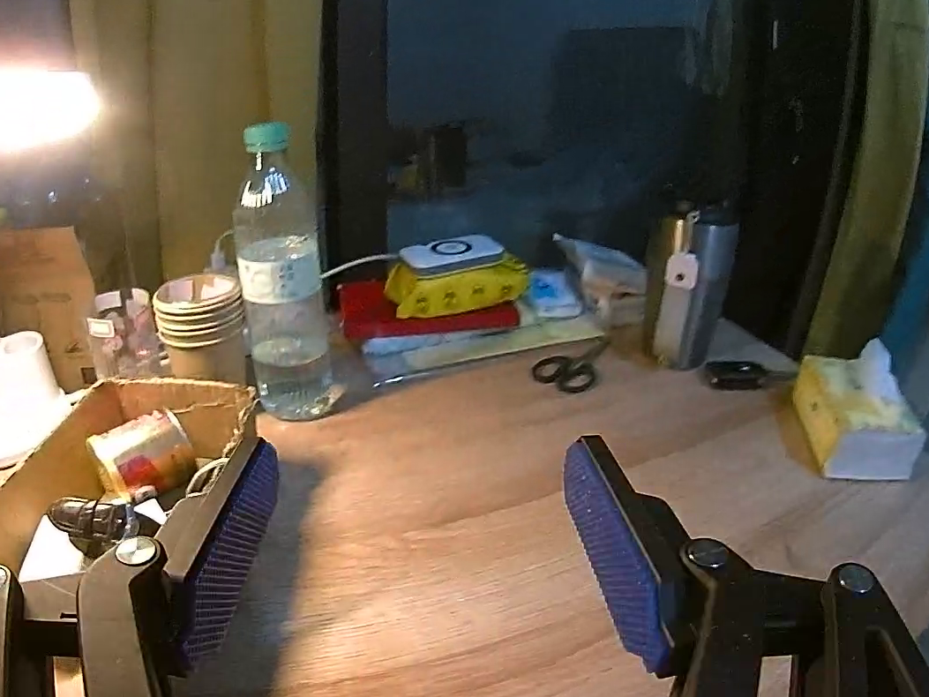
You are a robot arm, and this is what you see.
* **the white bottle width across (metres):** 0.060
